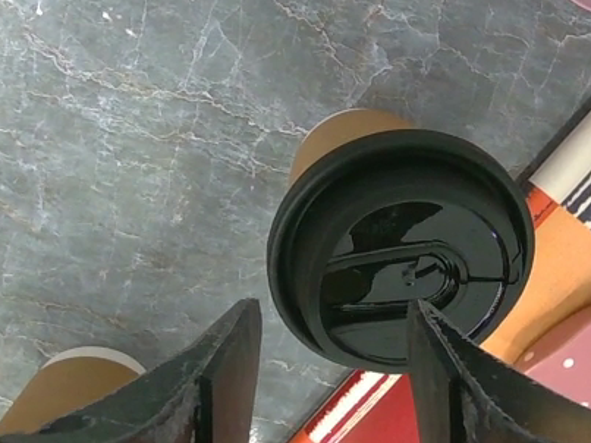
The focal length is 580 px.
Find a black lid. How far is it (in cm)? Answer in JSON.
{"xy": [404, 216], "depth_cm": 16.9}
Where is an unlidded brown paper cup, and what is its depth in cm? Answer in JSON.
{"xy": [81, 374], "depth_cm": 27.1}
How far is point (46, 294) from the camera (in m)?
0.28
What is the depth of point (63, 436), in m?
0.07
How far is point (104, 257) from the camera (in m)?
0.27
